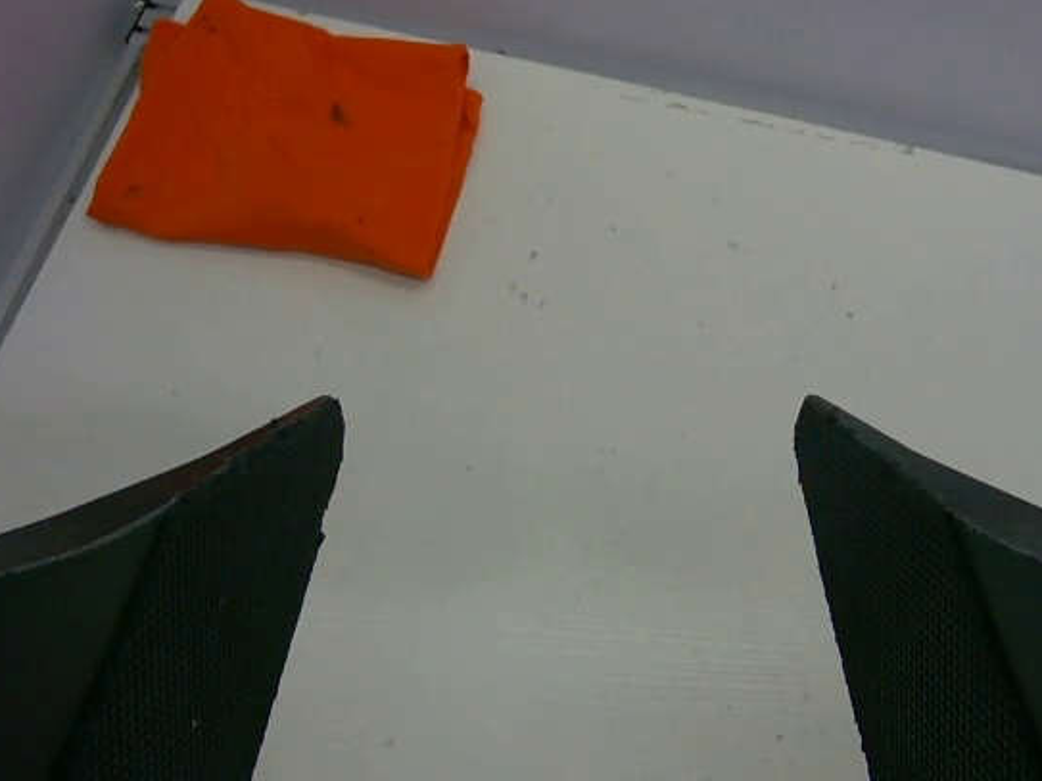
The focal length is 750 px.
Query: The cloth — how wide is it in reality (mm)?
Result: 224 mm
